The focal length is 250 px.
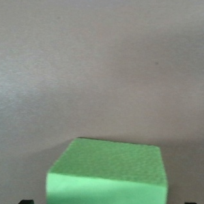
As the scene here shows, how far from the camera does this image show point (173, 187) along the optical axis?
0.178 meters

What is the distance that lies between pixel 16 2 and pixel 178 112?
13.1 cm

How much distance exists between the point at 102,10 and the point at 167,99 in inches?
2.85

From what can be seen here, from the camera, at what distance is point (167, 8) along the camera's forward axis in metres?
0.163

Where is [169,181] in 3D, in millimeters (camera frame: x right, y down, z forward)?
(49, 58, 178)

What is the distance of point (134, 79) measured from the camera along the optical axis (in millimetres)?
172

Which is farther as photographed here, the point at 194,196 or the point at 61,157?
the point at 194,196

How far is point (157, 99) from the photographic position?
0.562ft

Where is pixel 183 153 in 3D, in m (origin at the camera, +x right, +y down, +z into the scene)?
(0.058, 0.037, 0.174)

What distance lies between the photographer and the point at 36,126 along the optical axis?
18.6 cm

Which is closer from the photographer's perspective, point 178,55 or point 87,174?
point 87,174

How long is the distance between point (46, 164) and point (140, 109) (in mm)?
81

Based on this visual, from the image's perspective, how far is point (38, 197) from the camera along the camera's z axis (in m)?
0.194

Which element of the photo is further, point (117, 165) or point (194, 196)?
point (194, 196)

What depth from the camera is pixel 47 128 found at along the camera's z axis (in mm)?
185

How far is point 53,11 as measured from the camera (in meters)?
0.173

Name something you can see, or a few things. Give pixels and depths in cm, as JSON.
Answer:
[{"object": "green block", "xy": [107, 202], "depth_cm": 12.3}]
